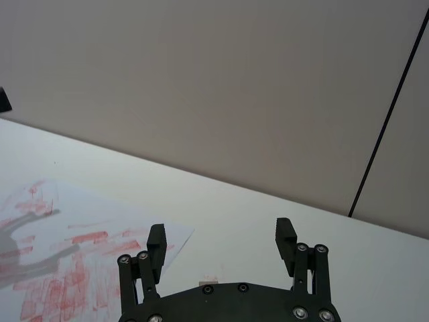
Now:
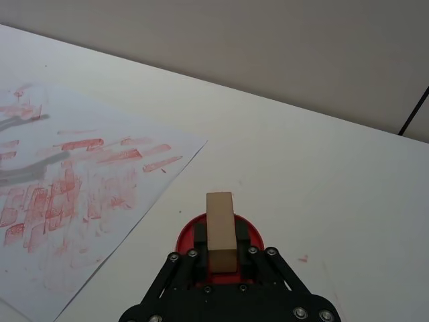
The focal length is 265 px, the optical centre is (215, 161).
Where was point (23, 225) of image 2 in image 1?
[41, 316]
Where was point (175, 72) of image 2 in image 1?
[166, 164]
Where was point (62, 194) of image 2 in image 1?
[74, 285]
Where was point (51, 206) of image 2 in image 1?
[65, 297]
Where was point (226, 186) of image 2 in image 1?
[212, 271]
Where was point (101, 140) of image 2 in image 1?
[105, 233]
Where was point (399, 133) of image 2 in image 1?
[349, 214]
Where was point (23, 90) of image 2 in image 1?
[37, 187]
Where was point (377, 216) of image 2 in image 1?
[332, 291]
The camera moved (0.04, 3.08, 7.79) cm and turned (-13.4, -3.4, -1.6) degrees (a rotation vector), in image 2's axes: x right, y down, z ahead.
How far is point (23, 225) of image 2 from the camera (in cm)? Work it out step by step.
Match in image 1: (41, 316)
Lens distortion: small
Without the rotation = (41, 316) rotated by (13.4, 3.4, 1.6) degrees = (75, 234)
Disparity in x = 75 - 23 = 52 px
Pixels from centre = 75 - 215 = -140 px
Depth = (focal length * move right - pixels from centre * move ahead) / disparity = (265 * 0.04 - (-140) * 7.79) / 52 = (10.6 - (-1090.6)) / 52 = 1101.2 / 52 = 21.2 cm
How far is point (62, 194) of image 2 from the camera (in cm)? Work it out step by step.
Match in image 1: (74, 285)
Lens distortion: small
Without the rotation = (74, 285) rotated by (13.4, 3.4, 1.6) degrees = (101, 210)
Disparity in x = 101 - 62 = 39 px
Pixels from centre = 101 - 215 = -114 px
Depth = (focal length * move right - pixels from centre * move ahead) / disparity = (265 * 0.04 - (-114) * 7.79) / 39 = (10.6 - (-888.06)) / 39 = 898.66 / 39 = 23.0 cm
